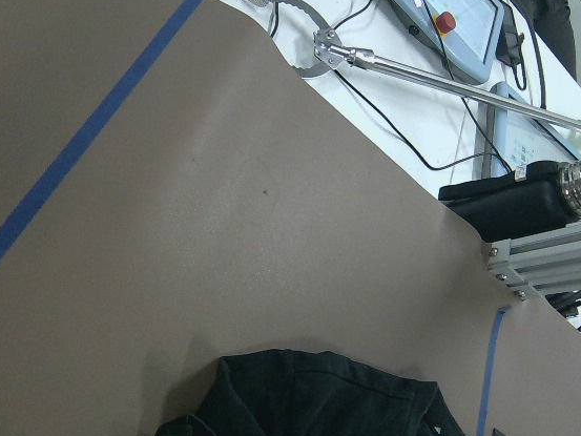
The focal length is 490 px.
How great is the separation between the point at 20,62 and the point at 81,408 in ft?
0.644

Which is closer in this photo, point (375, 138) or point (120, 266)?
point (120, 266)

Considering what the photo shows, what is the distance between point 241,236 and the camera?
0.337m

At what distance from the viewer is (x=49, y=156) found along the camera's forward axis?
27.4 cm

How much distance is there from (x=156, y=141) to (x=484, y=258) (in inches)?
13.74

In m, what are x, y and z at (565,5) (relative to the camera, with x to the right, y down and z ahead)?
(0.916, -0.707, 1.627)

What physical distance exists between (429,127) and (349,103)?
0.152 meters

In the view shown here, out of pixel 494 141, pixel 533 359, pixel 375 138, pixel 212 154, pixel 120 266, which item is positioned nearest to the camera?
pixel 120 266

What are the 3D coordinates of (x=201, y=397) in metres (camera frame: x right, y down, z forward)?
(-0.053, 0.107, 0.293)

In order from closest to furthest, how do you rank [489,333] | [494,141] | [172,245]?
[172,245] → [489,333] → [494,141]

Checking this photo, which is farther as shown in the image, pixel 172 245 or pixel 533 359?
pixel 533 359

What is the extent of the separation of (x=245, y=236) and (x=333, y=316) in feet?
0.304

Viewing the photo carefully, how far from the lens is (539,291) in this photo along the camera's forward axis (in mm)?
496

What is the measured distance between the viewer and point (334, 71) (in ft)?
1.999

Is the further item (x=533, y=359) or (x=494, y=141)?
(x=494, y=141)

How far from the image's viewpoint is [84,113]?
292 mm

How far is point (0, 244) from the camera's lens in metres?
0.248

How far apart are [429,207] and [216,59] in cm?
24.2

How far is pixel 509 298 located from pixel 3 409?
45.5 centimetres

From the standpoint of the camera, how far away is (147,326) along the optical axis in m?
0.284

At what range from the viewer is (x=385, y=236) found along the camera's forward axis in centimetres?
42.3

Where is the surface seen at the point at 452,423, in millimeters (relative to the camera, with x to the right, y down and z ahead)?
(132, 168, 406)

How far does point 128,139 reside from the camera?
305mm
